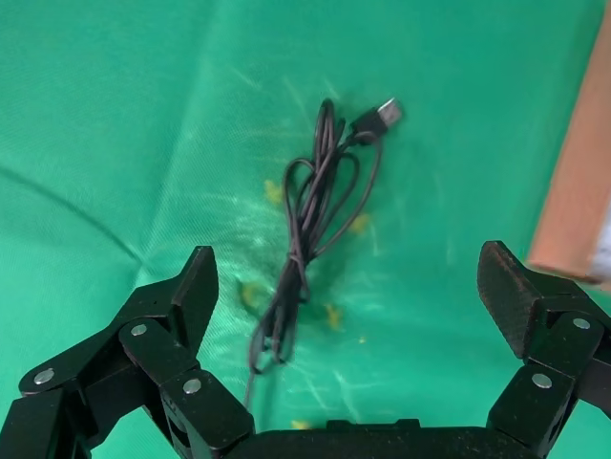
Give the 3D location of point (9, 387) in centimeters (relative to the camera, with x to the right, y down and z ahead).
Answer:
(-15.9, 8.5, 22.7)

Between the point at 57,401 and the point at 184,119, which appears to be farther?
the point at 184,119

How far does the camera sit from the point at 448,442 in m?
0.065

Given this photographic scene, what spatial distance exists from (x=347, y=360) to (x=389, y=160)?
12.9 cm

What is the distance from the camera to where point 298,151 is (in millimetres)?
238

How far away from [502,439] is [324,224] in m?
0.186

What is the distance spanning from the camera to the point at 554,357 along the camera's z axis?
0.278 feet

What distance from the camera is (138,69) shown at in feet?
0.722

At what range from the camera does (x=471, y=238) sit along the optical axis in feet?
0.911

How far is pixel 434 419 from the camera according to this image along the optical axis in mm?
289

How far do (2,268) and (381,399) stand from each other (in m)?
0.234

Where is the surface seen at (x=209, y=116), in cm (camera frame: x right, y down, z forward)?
(-5.2, -6.1, 22.7)

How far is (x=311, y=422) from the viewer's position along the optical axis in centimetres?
26.7

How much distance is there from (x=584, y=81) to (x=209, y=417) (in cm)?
32.2

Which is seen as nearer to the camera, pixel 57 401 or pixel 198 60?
pixel 57 401

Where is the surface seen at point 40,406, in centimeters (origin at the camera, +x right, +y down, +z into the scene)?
(-4.9, 3.3, 7.9)

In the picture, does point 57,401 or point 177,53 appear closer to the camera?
point 57,401

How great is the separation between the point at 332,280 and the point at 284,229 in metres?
0.044

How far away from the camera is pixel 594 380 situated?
96 mm

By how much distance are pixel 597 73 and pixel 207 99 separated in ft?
0.846

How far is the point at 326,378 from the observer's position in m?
0.262
